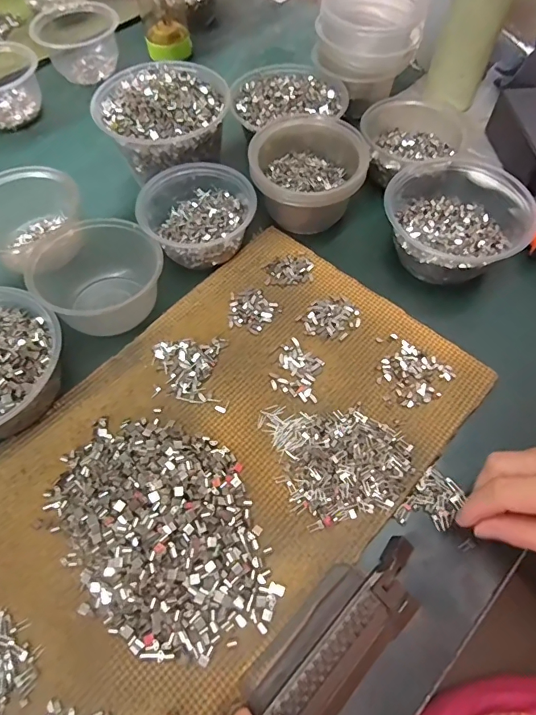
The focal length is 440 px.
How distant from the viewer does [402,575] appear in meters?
0.312

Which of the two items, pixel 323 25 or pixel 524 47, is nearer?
pixel 323 25

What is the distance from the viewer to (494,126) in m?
0.528

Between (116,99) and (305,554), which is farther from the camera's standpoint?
(116,99)

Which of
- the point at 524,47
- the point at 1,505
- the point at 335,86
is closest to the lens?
the point at 1,505

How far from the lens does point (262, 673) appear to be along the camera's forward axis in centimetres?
28.0

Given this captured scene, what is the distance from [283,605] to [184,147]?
42.4 centimetres

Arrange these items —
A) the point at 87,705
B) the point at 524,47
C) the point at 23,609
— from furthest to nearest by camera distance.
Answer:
the point at 524,47 → the point at 23,609 → the point at 87,705

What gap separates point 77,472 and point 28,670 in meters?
0.126

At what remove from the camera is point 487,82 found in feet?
1.906

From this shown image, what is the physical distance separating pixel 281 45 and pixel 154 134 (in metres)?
0.363

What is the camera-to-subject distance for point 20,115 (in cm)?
57.8

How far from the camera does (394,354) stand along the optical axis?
0.392 meters

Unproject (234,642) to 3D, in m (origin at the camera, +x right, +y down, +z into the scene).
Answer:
(-0.021, 0.184, 0.285)

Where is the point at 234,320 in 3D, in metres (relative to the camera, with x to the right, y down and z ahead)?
(-0.032, -0.034, 0.416)

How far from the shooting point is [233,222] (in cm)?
44.6

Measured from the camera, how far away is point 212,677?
27.8 cm

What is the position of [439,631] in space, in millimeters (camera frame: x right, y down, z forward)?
(115, 183, 296)

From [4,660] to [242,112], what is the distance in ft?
1.785

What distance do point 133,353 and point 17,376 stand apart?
0.096m

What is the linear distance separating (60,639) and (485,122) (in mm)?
680

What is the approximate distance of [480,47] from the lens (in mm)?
521

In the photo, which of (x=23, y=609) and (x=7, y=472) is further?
(x=7, y=472)
